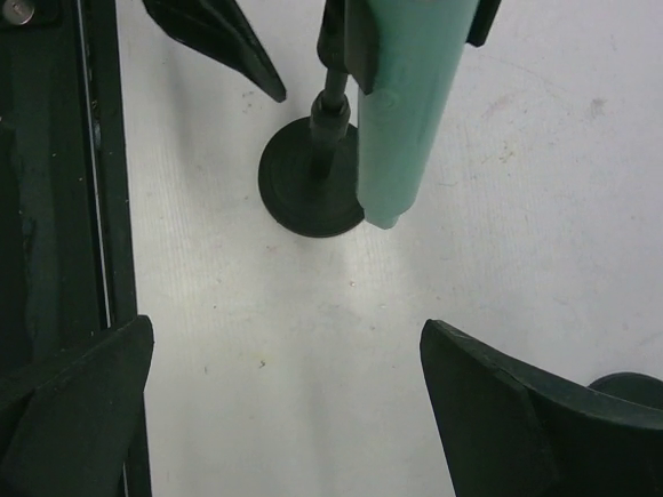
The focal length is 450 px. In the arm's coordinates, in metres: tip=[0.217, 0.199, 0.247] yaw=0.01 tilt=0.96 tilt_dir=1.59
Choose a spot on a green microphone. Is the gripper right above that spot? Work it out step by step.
Green microphone: at (406, 103)
Where the gripper would land: (292, 320)
Offset right in the picture ≈ 0.041 m
Offset up in the picture ≈ 0.079 m
Picture right, in the arm's axes = (cos(yaw), sin(yaw)) = (cos(0.01), sin(0.01)) = (1.000, 0.010)
Picture up, in the arm's axes = (-sin(yaw), cos(yaw)) = (-0.010, 1.000)
Move = offset right * picture right + offset up * picture up = 0.041 * (1.000, 0.010) + 0.079 * (-0.010, 1.000) = (0.040, 0.079) m
New position = tip + move = (0.217, 0.199) + (0.040, 0.079) = (0.257, 0.278) m
Distance to move = sqrt(0.040^2 + 0.079^2) = 0.089 m
Lined up (within 0.02 m)? 0.089 >= 0.02, so no
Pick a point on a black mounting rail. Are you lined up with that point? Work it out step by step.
Black mounting rail: at (23, 194)
Where the gripper would land: (292, 320)
Offset right in the picture ≈ -0.249 m
Offset up in the picture ≈ 0.112 m
Picture right, in the arm's axes = (cos(yaw), sin(yaw)) = (cos(0.01), sin(0.01)) = (1.000, 0.010)
Picture up, in the arm's axes = (-sin(yaw), cos(yaw)) = (-0.010, 1.000)
Move = offset right * picture right + offset up * picture up = -0.249 * (1.000, 0.010) + 0.112 * (-0.010, 1.000) = (-0.250, 0.110) m
New position = tip + move = (0.217, 0.199) + (-0.250, 0.110) = (-0.033, 0.309) m
Distance to move = sqrt((-0.250)^2 + 0.110^2) = 0.273 m
Lined up (within 0.02 m)? 0.273 >= 0.02, so no
